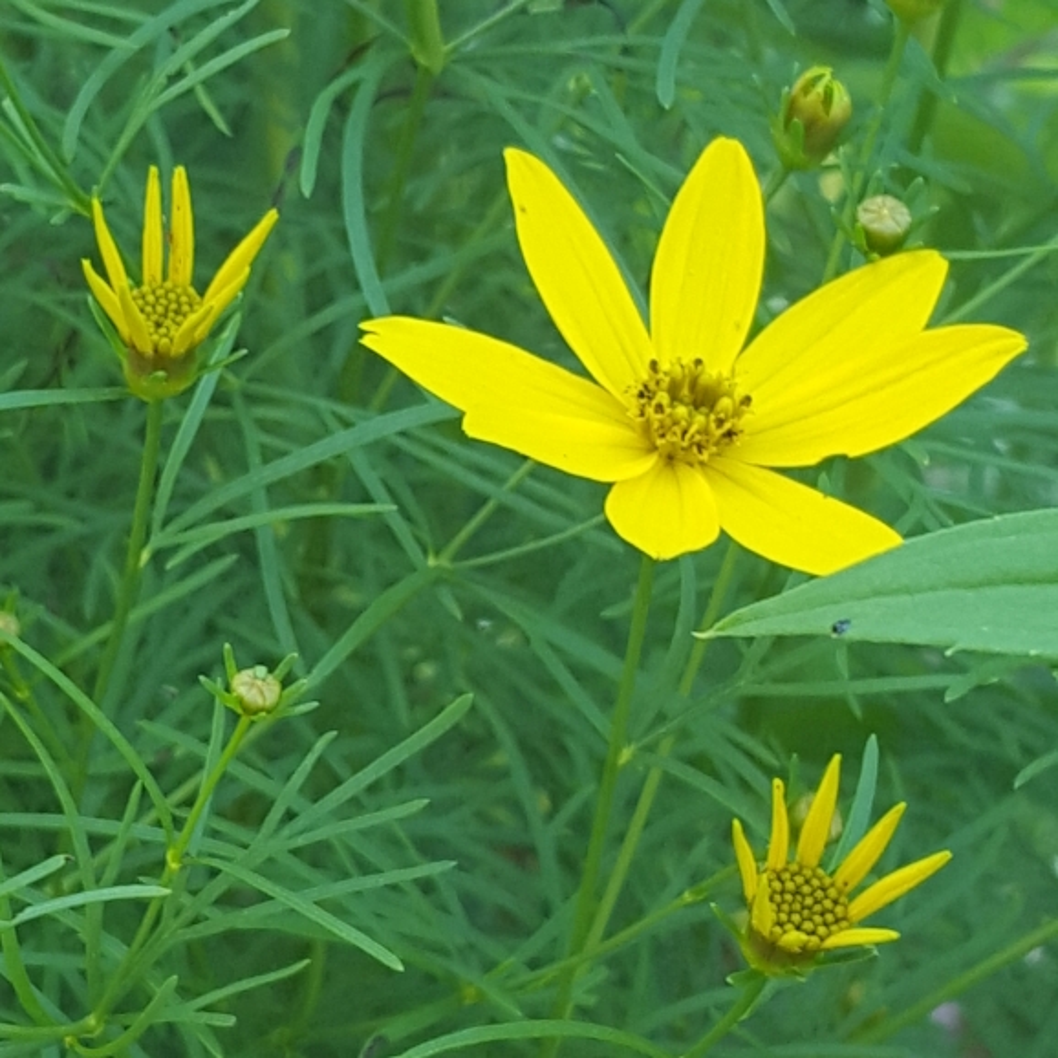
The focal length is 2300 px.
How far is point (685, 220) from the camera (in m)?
0.179
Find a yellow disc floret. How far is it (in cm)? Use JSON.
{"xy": [689, 410], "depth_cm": 17.4}
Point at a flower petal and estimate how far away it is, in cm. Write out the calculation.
Location: (517, 398)
Edges: (363, 324), (652, 464)
Span in the image = sqrt((652 - 363)^2 + (464 - 324)^2) = 321 px
True span ≈ 2.3 cm
Depth = focal length * true span / span in the image = 2300 * 2.3 / 321 = 16.5 cm
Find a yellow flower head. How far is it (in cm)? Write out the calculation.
Location: (705, 376)
Edges: (365, 326), (963, 398)
Span in the image = sqrt((963 - 365)^2 + (398 - 326)^2) = 602 px
True span ≈ 4.6 cm
Depth = focal length * true span / span in the image = 2300 * 4.6 / 602 = 17.6 cm
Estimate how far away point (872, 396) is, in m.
0.173
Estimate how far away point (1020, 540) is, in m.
0.131
